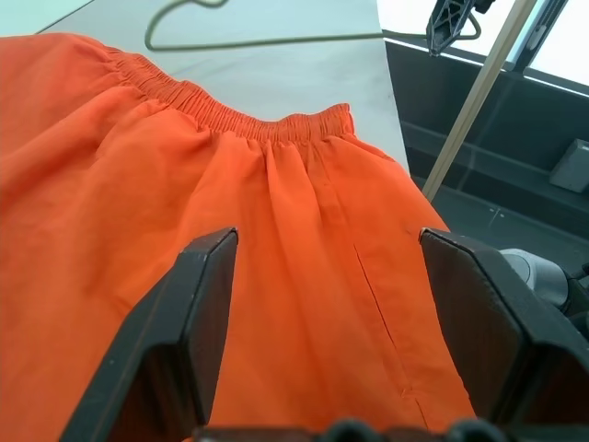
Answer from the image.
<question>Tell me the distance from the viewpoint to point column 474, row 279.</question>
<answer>Roughly 75mm.</answer>
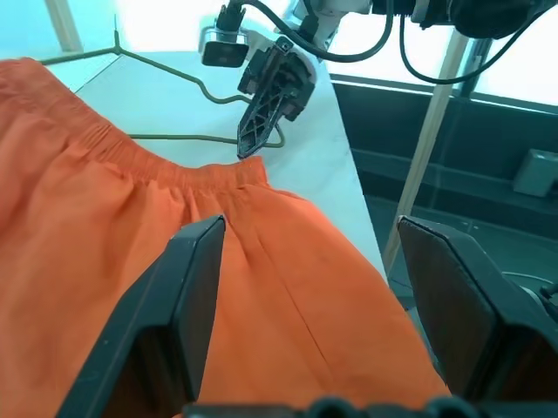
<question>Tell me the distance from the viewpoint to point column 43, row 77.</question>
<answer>Roughly 264mm.</answer>
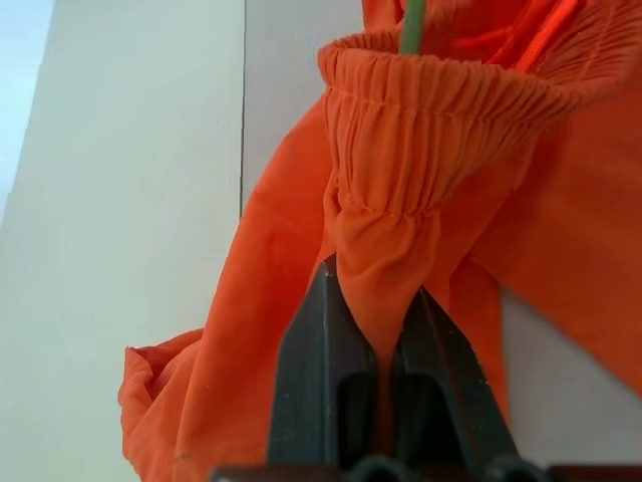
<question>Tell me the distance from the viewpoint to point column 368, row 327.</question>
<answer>Roughly 63mm.</answer>
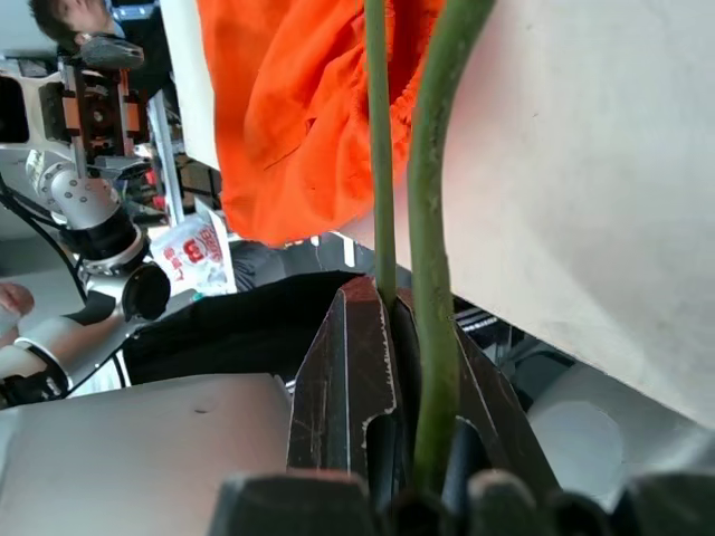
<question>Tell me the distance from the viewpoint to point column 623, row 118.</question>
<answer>Roughly 104mm.</answer>
